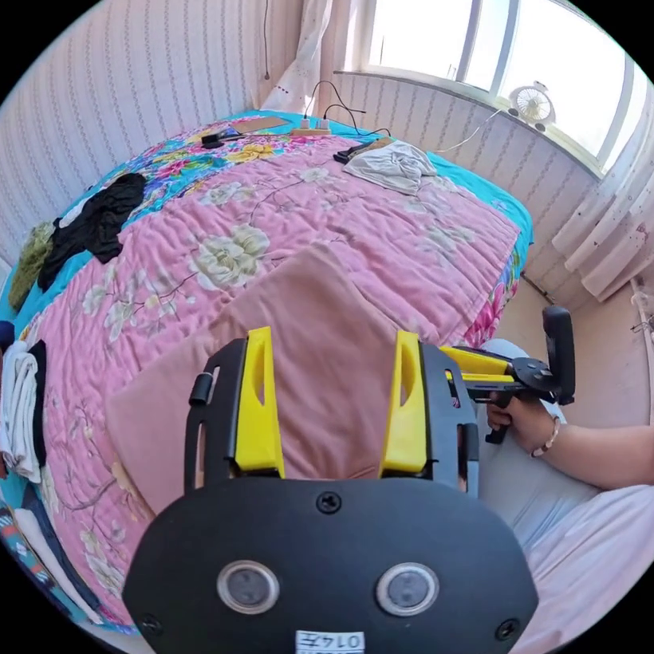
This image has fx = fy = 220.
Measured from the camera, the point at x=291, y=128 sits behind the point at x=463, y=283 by 50 cm.
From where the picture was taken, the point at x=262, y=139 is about 82 cm away.
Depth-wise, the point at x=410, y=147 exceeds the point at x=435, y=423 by 59 cm.
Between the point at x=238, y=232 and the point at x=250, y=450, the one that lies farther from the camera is the point at x=238, y=232.
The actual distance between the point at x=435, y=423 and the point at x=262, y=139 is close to 124 cm.
